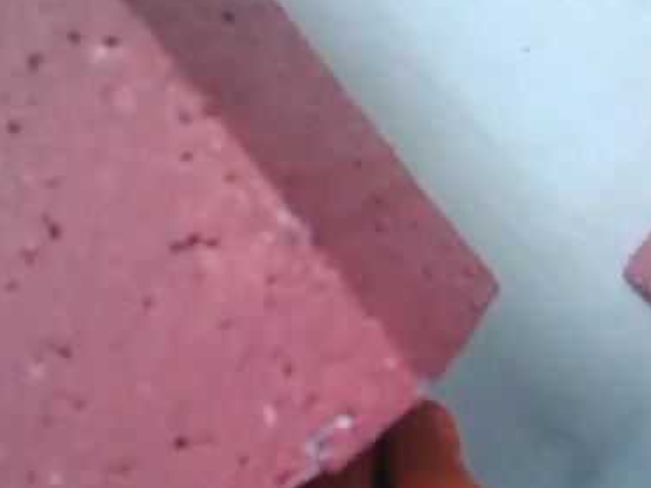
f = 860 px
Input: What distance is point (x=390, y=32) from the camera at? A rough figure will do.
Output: Estimated at 18 cm.
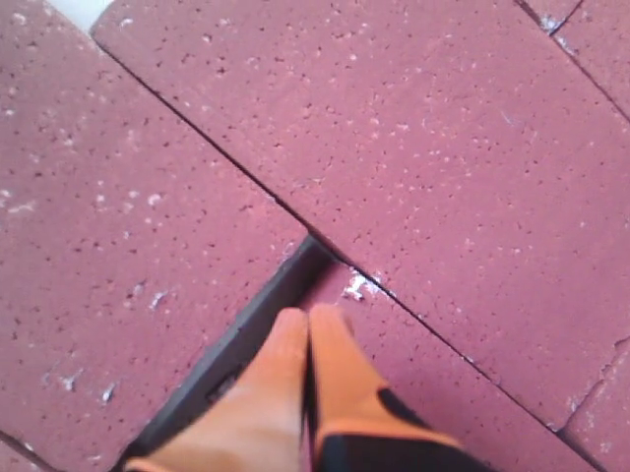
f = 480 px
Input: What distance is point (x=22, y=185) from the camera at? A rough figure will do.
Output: Estimated at 16 cm.
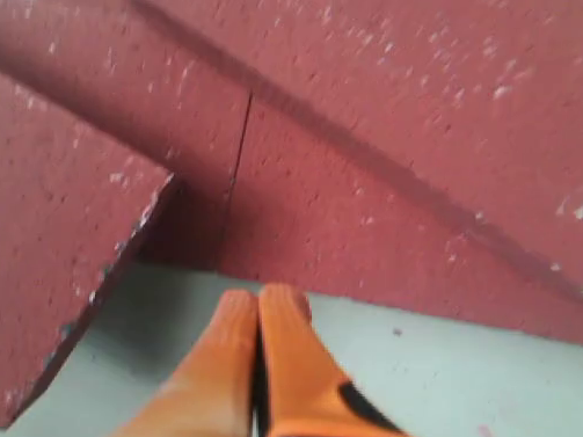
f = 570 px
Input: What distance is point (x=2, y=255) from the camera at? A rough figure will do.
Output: Estimated at 21 cm.
